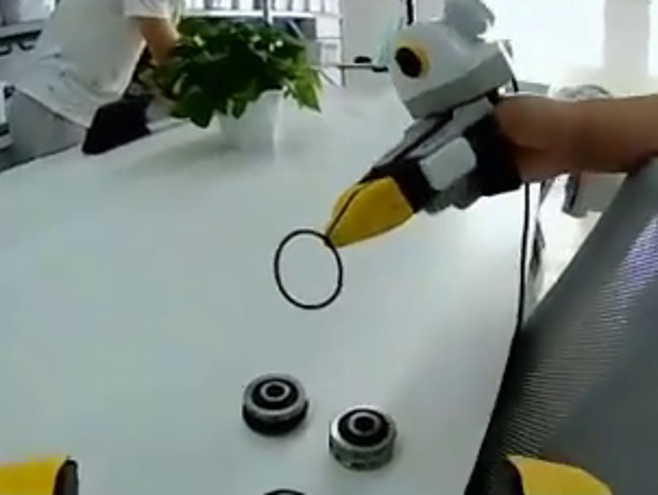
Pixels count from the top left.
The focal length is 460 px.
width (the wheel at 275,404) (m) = 0.043
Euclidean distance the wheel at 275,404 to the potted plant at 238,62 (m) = 0.752
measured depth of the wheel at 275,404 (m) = 0.287
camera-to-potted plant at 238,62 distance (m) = 0.855
